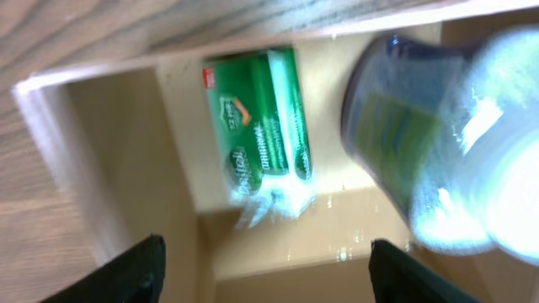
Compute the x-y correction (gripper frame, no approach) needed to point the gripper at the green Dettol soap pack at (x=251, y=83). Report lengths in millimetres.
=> Left: 10 mm / up: 41 mm
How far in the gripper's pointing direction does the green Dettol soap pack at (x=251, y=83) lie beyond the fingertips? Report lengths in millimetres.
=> About 75 mm
